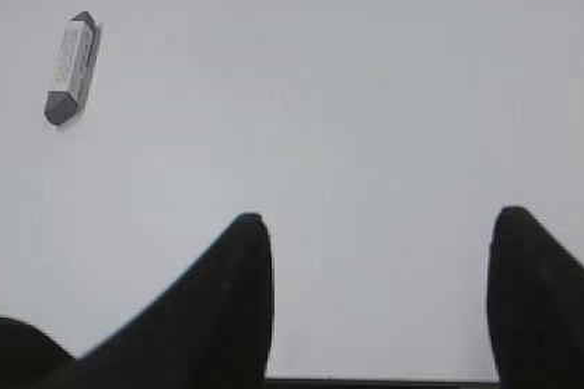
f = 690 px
Q: Is the eraser's width under 0.8 cm?
A: No.
Q: Whats the length of the eraser
A: close to 6.3 cm
Q: From where this photo was taken, how far away is the eraser?
A: The depth is 35.4 cm.
